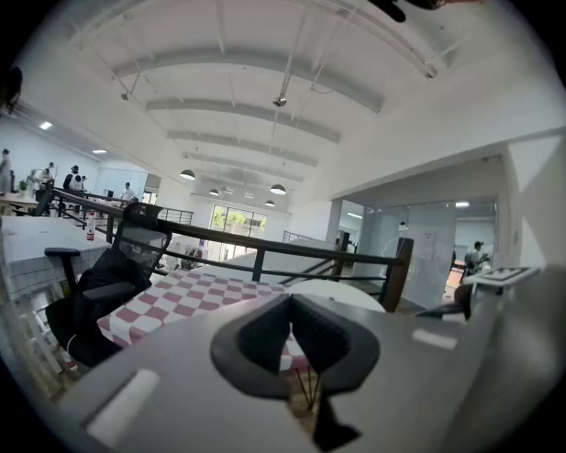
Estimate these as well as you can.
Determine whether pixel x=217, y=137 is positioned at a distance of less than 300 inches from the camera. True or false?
true

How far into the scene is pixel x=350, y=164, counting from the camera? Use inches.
Depth: 101.9 inches.

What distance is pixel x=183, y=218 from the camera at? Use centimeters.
520.4 centimeters from the camera.

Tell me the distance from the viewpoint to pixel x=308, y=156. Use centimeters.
415.1 centimeters from the camera.

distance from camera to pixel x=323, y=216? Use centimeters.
Roughly 400.4 centimeters from the viewpoint.

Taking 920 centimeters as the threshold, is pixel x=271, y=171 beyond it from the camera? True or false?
false

